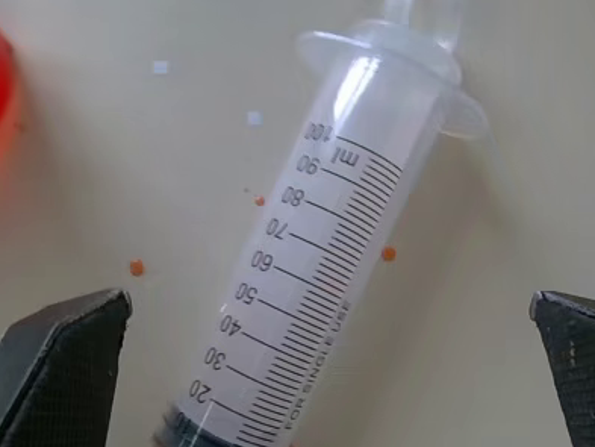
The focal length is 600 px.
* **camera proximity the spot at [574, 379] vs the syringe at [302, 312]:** spot at [574, 379]
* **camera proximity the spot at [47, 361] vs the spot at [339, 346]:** spot at [47, 361]
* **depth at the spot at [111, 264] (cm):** 19.1
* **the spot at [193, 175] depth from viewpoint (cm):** 19.5
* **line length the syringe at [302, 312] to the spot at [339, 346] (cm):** 2.8
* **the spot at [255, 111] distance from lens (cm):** 19.7
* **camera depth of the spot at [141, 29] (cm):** 20.2
